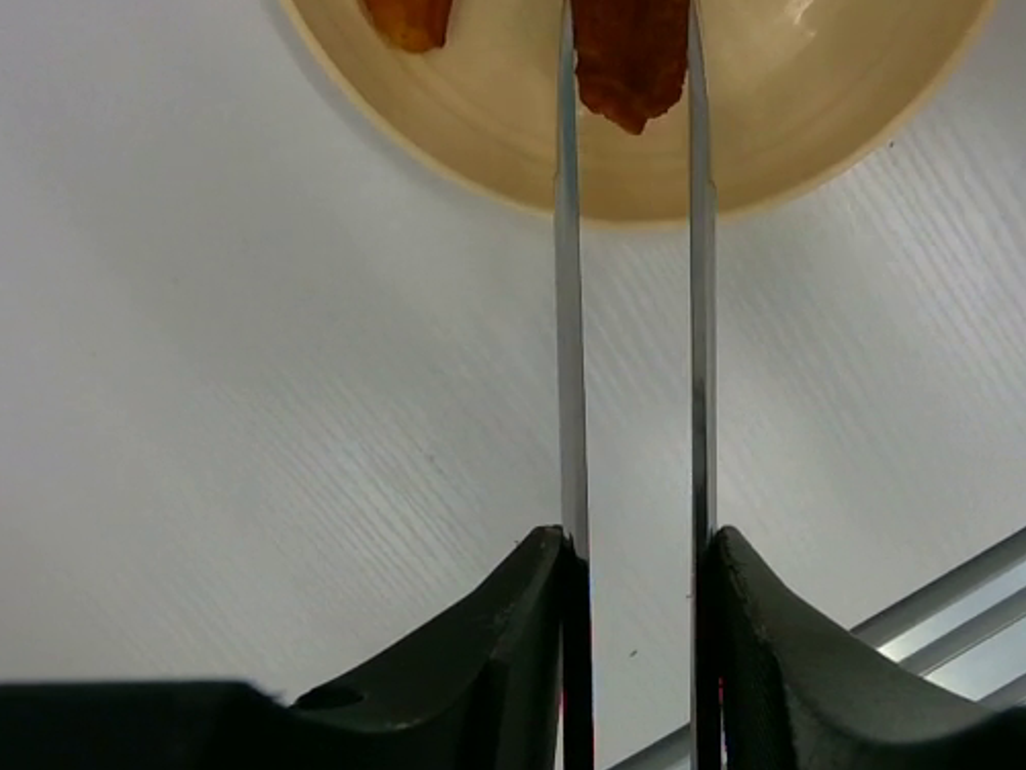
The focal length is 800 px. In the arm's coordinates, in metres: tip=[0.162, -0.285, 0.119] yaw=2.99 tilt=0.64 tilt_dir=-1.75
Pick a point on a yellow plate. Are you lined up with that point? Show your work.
Yellow plate: pixel (846, 95)
Going straight down, the gripper lands at: (632, 424)
Offset right in the image ~ 0.059 m
Offset up in the image ~ 0.095 m
Image right, in the arm's axes = (cos(yaw), sin(yaw)) = (cos(2.99), sin(2.99)) = (-0.989, 0.151)
Image up, in the arm's axes = (-sin(yaw), cos(yaw)) = (-0.151, -0.989)
Move = offset right * image right + offset up * image up = 0.059 * (-0.989, 0.151) + 0.095 * (-0.151, -0.989) = (-0.073, -0.085) m
New position = tip + move = (0.162, -0.285) + (-0.073, -0.085) = (0.089, -0.370) m
Distance to move = sqrt((-0.073)**2 + (-0.085)**2) = 0.112 m
Lined up (within 0.02 m)? 0.112 >= 0.02, so no
